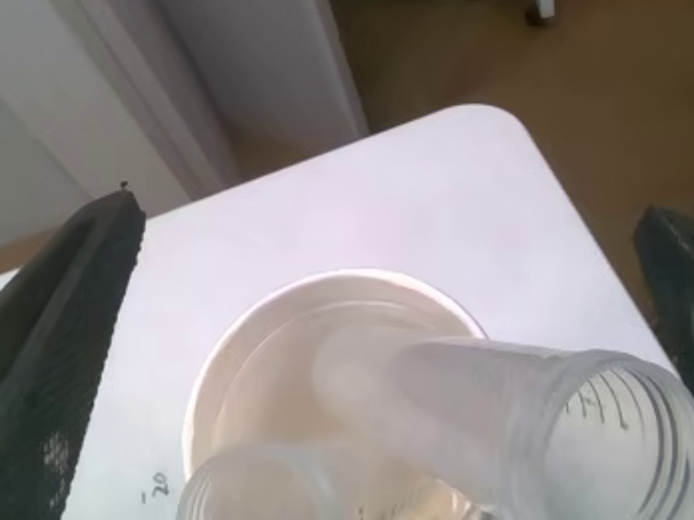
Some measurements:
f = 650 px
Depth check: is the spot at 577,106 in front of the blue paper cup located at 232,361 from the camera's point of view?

No.

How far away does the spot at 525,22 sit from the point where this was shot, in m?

About 1.325 metres.

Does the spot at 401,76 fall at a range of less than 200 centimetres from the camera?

Yes.

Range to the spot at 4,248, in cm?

About 139.6 centimetres.

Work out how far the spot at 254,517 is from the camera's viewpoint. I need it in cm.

About 13.6 centimetres.

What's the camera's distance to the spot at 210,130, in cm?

About 111.3 centimetres.

